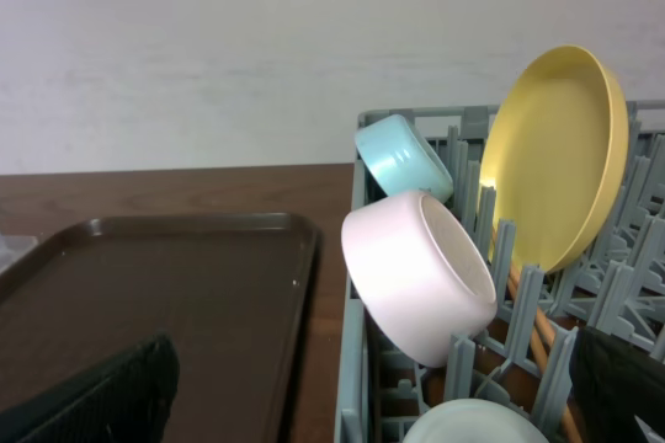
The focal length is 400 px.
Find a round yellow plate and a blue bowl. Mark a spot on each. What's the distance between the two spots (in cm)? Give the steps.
Round yellow plate: at (554, 160), depth ≈ 33.0 cm
Blue bowl: at (400, 159), depth ≈ 36.5 cm
Gap across the image ≈ 12.5 cm
Depth gap = 36.5 - 33.0 = 3.5 cm
Total distance = √(gap across the image² + depth gap²) = √(12.5² + 3.5²) = 13.0 cm
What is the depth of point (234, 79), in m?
0.562
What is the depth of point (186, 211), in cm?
51.2
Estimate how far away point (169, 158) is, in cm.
62.1
